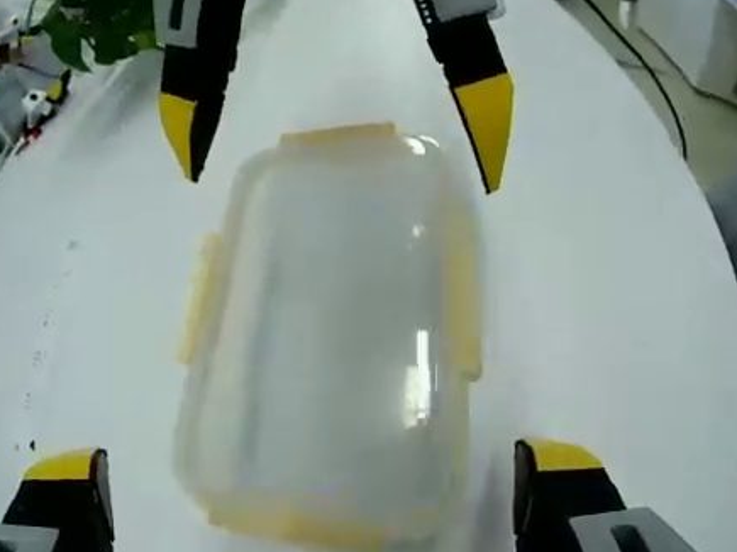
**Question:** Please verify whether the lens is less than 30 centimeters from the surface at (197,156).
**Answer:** yes

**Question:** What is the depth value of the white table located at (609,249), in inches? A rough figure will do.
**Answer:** about 8 inches

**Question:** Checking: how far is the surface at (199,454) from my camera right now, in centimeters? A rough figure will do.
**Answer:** about 18 centimeters

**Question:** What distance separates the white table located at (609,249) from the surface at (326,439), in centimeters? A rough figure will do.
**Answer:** about 21 centimeters

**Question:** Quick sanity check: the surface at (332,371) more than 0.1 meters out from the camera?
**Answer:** yes

